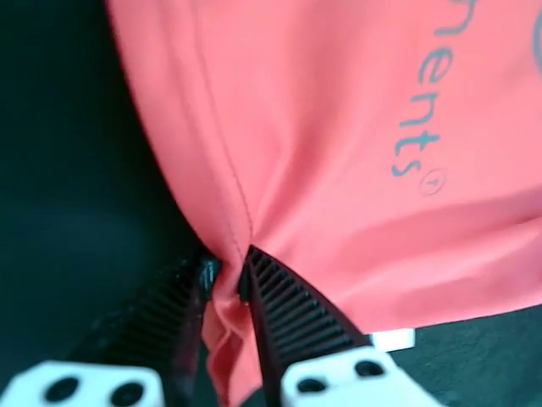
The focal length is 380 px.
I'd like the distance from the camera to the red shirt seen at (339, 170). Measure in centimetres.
13.8 centimetres
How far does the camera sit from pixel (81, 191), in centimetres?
11.6 centimetres
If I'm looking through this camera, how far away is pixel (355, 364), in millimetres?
77 millimetres
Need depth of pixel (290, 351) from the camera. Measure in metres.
0.082 metres
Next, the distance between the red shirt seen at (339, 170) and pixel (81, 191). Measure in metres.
0.085 metres
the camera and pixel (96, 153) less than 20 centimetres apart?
Yes
